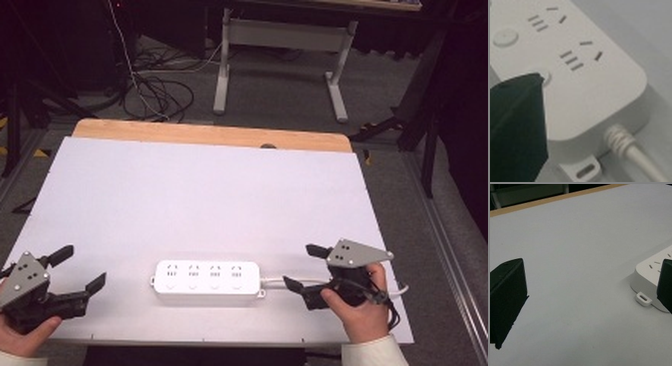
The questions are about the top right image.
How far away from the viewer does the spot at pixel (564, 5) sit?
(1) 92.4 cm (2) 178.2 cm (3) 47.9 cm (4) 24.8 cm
4
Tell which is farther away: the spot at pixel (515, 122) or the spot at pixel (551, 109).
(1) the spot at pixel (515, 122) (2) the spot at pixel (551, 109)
2
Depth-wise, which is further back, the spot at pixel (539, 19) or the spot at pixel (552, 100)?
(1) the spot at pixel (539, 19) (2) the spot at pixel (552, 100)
1
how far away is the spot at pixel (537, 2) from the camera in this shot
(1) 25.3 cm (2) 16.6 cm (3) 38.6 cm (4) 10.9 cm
1
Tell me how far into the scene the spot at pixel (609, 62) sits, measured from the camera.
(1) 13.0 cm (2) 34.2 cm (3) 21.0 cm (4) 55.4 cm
3
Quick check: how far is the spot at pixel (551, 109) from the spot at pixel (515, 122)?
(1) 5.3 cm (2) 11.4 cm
2
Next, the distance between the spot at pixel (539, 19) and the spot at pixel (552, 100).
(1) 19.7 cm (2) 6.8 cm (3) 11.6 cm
2
